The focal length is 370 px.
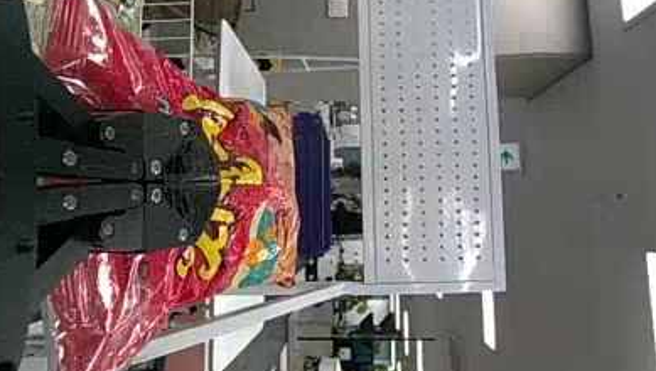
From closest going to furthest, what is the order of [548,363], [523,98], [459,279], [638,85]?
[459,279] < [638,85] < [548,363] < [523,98]

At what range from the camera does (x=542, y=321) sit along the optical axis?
276.2cm

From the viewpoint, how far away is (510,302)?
3298 mm

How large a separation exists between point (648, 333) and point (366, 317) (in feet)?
23.557

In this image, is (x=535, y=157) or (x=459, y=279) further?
(x=535, y=157)

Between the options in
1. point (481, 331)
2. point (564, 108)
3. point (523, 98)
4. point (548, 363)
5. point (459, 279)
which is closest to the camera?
point (459, 279)

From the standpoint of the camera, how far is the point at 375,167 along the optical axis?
1.659 ft

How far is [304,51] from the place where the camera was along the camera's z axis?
7.553ft

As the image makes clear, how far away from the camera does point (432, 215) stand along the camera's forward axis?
499mm

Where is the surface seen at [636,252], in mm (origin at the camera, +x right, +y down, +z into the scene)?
(1585, 343, 1804)

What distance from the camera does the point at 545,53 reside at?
6.972 ft

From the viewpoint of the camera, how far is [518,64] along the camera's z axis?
89.75 inches

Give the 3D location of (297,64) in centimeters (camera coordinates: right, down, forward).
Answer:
(-19.1, -77.2, 233.6)

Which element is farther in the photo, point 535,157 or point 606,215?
point 535,157

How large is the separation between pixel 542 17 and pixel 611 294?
166.7 centimetres

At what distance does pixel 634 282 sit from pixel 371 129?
2.092 meters

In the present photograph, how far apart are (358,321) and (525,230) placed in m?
6.251

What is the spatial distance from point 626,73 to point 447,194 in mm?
2035

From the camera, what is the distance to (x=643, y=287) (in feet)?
5.771

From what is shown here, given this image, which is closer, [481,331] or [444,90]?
[444,90]

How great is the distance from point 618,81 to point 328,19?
1696 millimetres

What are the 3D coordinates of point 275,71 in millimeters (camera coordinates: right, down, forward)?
(-333, -732, 2352)

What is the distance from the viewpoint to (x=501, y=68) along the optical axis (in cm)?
233.9
